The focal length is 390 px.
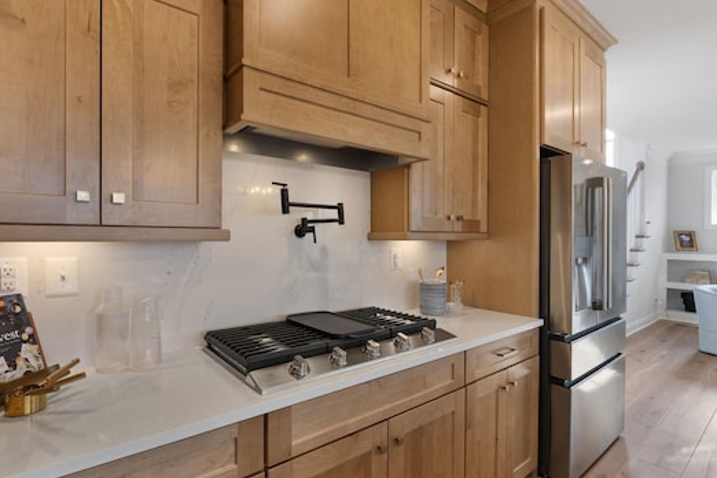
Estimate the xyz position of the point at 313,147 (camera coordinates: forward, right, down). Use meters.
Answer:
(1.80, -0.21, -0.42)

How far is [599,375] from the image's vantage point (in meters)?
2.27

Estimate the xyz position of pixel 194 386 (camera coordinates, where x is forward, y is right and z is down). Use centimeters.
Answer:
(114, -50, 44)

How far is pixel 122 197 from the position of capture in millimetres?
1113

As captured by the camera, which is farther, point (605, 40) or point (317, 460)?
point (605, 40)

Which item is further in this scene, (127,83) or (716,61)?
(716,61)

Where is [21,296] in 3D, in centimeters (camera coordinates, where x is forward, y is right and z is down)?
(111, -100, 17)

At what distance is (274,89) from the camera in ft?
4.30

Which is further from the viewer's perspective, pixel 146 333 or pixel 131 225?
pixel 146 333

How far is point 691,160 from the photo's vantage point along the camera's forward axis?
641 cm

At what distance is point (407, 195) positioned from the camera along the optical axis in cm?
192

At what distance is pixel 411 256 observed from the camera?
234cm

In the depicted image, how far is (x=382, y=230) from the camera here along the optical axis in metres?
2.05

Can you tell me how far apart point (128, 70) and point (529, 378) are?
2.21 m

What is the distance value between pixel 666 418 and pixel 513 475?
6.04ft

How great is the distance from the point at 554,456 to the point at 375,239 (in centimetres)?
153

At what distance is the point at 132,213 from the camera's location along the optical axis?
44.5 inches

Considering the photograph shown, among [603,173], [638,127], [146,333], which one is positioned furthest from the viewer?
[638,127]

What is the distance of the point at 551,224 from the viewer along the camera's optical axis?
2101 millimetres

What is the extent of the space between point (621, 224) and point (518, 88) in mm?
1131

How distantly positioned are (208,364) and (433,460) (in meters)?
0.95

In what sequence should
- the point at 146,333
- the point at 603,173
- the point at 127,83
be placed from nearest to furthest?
the point at 127,83
the point at 146,333
the point at 603,173

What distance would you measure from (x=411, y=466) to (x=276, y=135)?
4.56 ft
